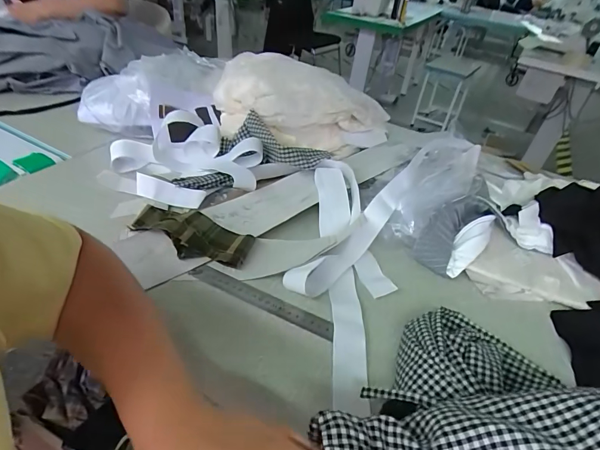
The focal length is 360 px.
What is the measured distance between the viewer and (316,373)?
0.382 m

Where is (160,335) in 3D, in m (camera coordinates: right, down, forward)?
(-0.117, 0.092, 0.302)

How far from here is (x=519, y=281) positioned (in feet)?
1.665

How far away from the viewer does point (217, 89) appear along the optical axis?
748mm

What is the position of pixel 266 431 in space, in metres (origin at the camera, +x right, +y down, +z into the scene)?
(-0.023, 0.142, 0.248)

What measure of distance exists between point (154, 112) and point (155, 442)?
0.594 meters

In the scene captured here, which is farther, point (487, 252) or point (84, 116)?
point (84, 116)

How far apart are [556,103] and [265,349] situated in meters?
2.553

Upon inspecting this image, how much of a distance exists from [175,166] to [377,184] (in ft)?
1.194

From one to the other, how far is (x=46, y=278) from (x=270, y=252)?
30.9cm

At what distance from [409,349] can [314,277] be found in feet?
0.500

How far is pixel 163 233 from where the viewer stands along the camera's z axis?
49.4 cm

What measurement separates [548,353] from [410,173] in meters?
0.300

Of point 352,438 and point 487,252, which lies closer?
point 352,438

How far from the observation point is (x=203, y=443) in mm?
233

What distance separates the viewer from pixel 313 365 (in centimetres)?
38.9

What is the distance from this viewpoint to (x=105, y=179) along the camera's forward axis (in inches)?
25.08

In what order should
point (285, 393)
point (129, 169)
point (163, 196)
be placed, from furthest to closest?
point (129, 169)
point (163, 196)
point (285, 393)

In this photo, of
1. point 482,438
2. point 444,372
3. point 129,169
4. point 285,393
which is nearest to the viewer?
point 482,438

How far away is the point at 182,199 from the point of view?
1.919 feet

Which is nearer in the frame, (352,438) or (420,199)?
(352,438)

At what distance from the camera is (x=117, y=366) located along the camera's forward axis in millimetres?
268

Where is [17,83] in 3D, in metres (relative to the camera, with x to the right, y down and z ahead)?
(-0.655, -0.327, 0.836)
